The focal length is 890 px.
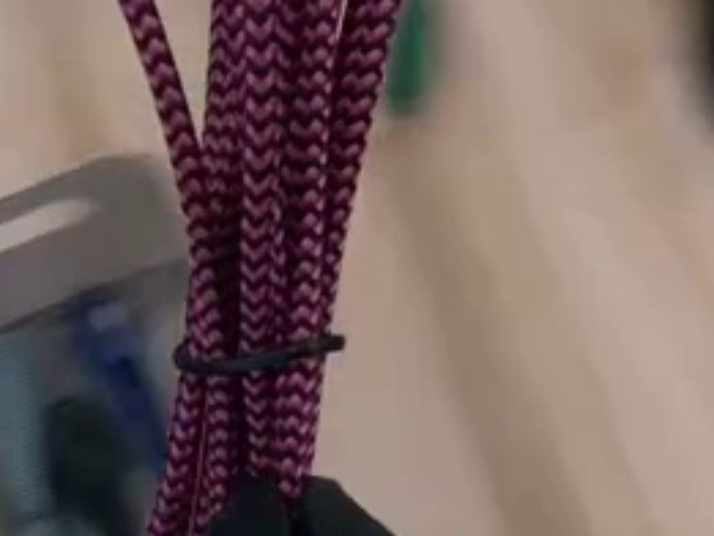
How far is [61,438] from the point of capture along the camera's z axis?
1.227 feet

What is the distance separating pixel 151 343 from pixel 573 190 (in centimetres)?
19.2

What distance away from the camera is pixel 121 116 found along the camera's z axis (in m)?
0.43

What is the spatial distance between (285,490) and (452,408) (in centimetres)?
27.7

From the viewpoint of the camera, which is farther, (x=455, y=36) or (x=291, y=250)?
(x=455, y=36)

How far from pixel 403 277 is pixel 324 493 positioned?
29.5cm

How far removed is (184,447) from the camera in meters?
0.11

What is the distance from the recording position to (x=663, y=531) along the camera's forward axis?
0.35m

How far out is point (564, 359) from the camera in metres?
0.38

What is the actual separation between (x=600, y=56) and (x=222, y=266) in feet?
1.15

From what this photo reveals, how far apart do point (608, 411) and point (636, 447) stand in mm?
17

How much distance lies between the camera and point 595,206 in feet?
1.30

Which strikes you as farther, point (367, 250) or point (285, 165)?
point (367, 250)

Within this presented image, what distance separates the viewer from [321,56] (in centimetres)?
9.9

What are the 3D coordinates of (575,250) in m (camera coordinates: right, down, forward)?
(0.088, -0.006, 0.392)

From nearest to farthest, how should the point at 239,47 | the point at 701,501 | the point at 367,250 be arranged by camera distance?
1. the point at 239,47
2. the point at 701,501
3. the point at 367,250

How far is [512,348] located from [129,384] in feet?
0.53

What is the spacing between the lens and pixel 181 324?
38.9 cm

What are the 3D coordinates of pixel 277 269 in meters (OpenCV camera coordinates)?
(-0.009, 0.000, 0.103)

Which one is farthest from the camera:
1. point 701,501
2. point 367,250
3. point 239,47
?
point 367,250

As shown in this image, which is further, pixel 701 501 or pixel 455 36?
pixel 455 36

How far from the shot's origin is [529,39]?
428mm

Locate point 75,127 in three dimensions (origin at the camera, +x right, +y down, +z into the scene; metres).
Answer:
(-0.140, -0.070, 0.432)
